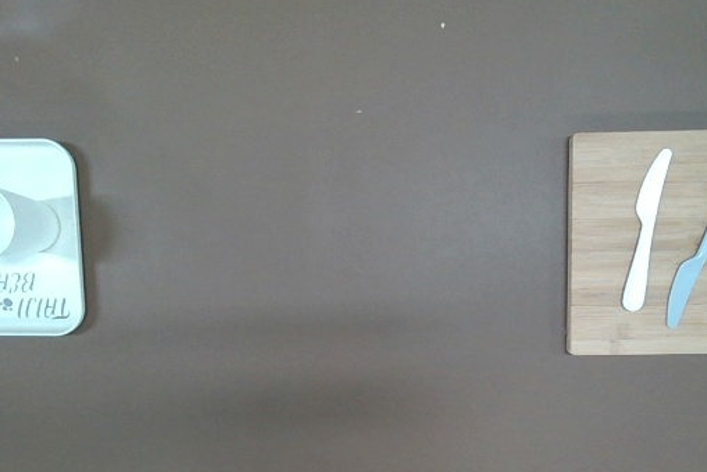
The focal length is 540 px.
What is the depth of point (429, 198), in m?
0.59
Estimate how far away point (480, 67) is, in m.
0.57
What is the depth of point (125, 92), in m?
0.59
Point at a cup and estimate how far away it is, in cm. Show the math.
Pixel: (9, 224)
Endpoints: (13, 194), (13, 255)
Size in the image = 255 - 194 = 61 px
Physical size ≈ 6.3 cm
Distance from the camera = focal length · physical size / size in the image = 540 · 6.3 / 61 = 55.8 cm
